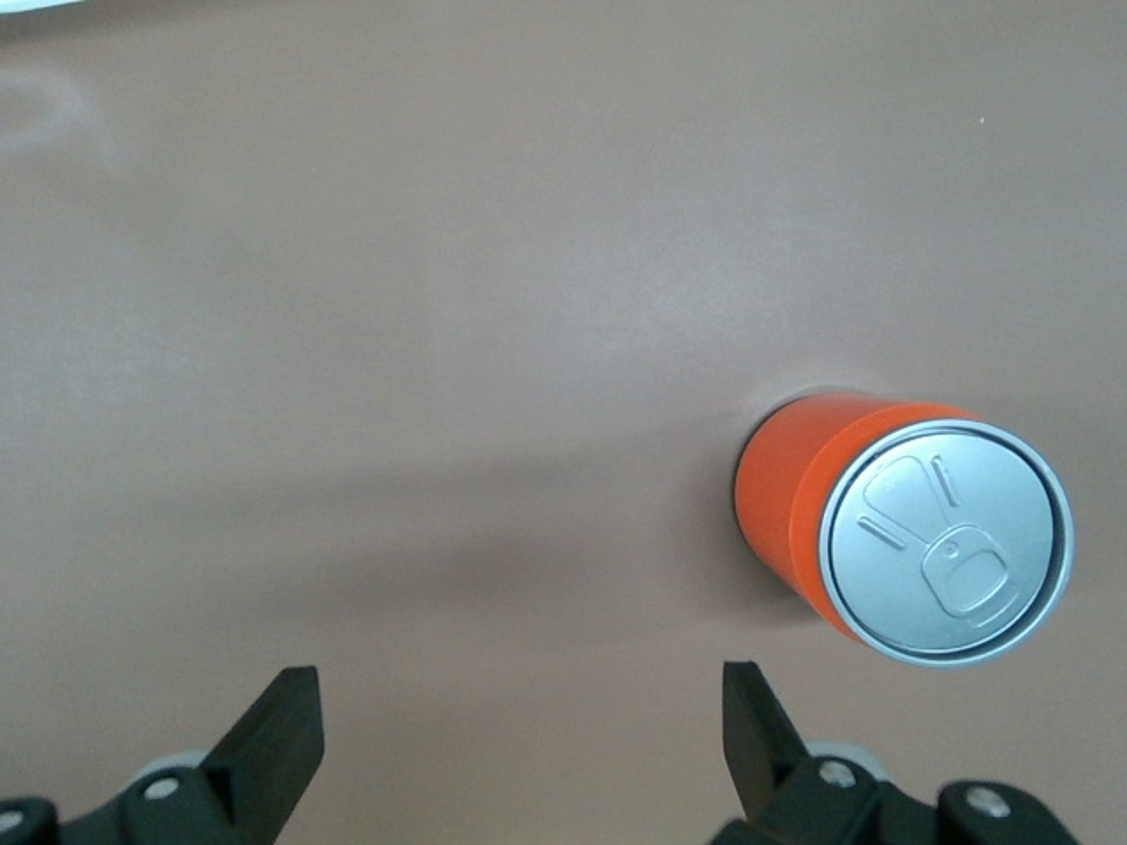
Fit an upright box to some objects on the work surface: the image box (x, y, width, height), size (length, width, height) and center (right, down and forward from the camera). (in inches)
- orange soda can: [734, 393, 340, 272], [7.2, 6.3, 7.9], [9.6, 2.7, 21.2] in

